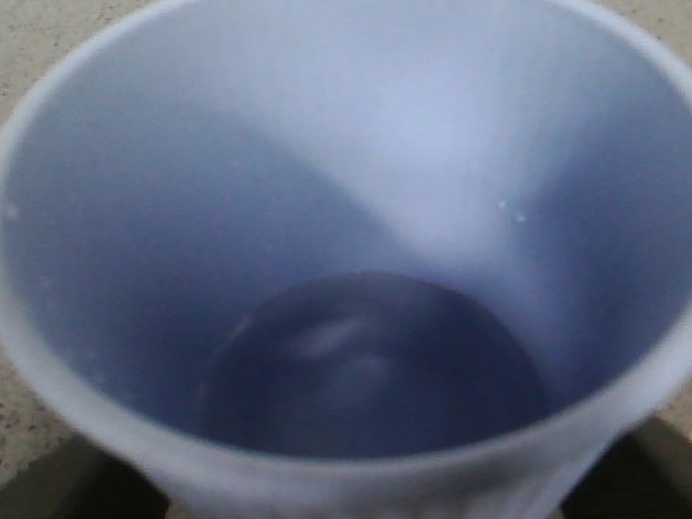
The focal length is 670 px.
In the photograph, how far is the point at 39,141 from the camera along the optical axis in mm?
86

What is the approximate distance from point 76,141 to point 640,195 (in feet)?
0.248

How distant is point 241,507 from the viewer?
0.062 metres

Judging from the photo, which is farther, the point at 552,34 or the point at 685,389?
the point at 685,389

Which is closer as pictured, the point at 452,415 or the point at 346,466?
the point at 346,466

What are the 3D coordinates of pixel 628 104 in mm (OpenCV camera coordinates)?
(38, -21, 88)

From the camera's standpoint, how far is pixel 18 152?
83mm

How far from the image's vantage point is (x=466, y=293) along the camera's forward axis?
0.458 ft

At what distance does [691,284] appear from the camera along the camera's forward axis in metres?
0.070

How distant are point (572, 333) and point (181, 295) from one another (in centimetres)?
6.6

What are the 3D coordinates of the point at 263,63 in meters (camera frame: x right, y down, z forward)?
(-0.013, -0.032, 0.110)

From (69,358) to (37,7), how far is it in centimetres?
30.3

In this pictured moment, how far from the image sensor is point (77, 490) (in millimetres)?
83

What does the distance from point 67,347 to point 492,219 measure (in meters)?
0.076

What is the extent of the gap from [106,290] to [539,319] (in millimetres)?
75

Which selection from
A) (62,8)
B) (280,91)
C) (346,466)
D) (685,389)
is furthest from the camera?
(62,8)

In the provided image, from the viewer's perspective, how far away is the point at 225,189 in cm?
11.7

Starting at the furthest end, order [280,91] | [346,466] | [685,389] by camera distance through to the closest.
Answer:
[685,389] → [280,91] → [346,466]

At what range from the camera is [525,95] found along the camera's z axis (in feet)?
0.343

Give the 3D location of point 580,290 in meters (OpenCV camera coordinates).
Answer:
(0.038, 0.005, 0.107)

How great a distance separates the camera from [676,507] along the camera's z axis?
0.080 m

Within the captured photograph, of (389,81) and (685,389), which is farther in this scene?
(685,389)

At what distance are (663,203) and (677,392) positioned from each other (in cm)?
11.0
